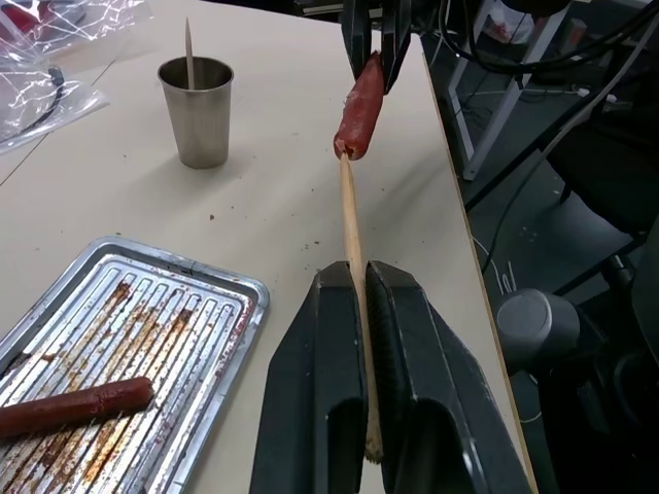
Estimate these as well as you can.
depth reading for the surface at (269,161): 0.394 m
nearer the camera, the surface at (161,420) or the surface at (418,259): The surface at (161,420)
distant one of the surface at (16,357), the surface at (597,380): The surface at (597,380)
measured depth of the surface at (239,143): 0.407 m
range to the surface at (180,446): 0.209 m
